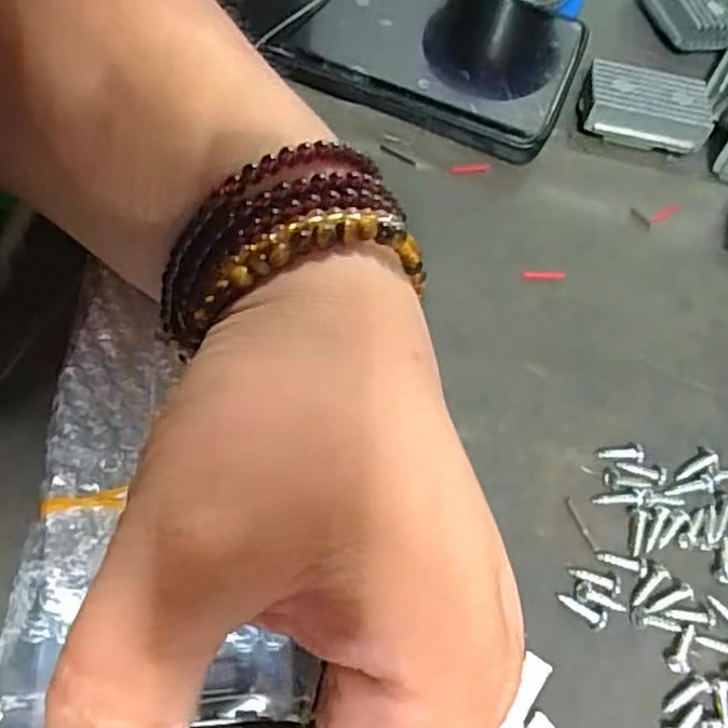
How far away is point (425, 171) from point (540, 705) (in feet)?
0.59

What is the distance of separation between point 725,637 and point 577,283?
11.8 centimetres

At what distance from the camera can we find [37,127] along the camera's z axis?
6.46 inches

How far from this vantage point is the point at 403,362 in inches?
5.19

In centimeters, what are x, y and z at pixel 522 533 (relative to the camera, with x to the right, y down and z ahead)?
(4.6, 5.0, 21.6)

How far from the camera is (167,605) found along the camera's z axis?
10.6cm

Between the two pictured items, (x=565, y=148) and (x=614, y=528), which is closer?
(x=614, y=528)

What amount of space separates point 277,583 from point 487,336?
5.87 inches

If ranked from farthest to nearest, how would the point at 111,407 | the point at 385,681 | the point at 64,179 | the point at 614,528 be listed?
the point at 614,528 → the point at 111,407 → the point at 64,179 → the point at 385,681

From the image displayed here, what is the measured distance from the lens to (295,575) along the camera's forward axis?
111mm

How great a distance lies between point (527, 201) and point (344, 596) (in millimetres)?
194

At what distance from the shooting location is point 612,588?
20.9 cm

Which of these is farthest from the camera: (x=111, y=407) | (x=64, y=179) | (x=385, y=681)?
(x=111, y=407)

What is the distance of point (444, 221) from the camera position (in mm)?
262

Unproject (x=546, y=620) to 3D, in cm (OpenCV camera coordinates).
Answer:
(5.0, 7.1, 20.4)

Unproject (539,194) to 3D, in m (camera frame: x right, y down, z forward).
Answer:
(0.063, -0.062, 0.269)

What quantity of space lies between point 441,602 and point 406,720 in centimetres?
1.7

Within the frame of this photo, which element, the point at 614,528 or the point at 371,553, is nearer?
the point at 371,553

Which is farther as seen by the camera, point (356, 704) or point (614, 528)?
point (614, 528)

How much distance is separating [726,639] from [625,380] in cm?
8.0

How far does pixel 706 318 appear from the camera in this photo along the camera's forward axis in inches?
10.21

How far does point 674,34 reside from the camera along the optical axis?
31.0cm

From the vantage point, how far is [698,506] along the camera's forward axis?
0.733ft
